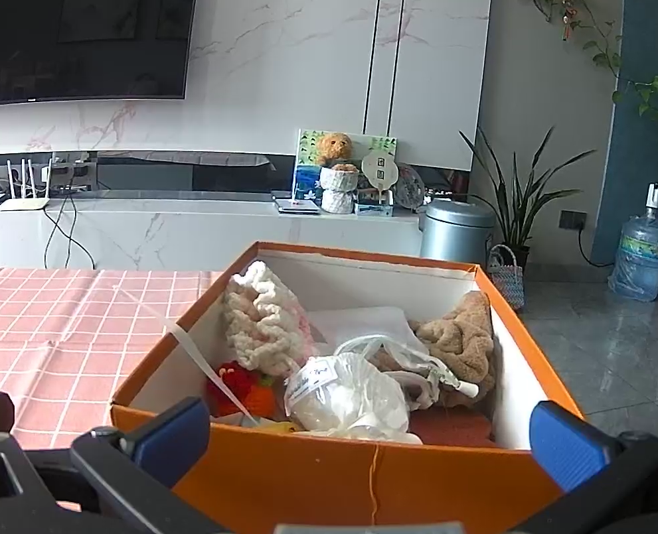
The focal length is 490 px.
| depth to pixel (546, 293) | 2.12 m |
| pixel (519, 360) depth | 0.31 m |
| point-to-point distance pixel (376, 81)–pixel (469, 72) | 0.42 m |
